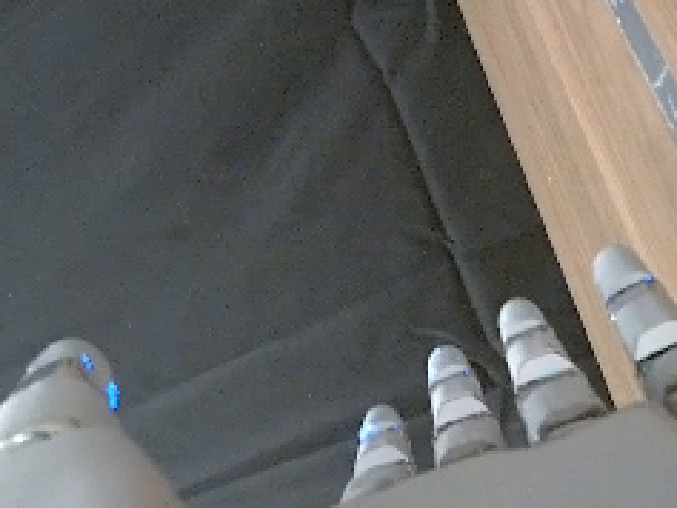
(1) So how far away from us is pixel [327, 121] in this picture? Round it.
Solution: Roughly 62 cm
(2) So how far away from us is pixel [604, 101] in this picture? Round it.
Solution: Roughly 31 cm
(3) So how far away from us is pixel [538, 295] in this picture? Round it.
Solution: Roughly 49 cm
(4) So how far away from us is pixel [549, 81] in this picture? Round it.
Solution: Roughly 39 cm
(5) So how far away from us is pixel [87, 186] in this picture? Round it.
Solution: Roughly 68 cm
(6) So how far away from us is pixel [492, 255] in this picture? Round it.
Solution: Roughly 51 cm
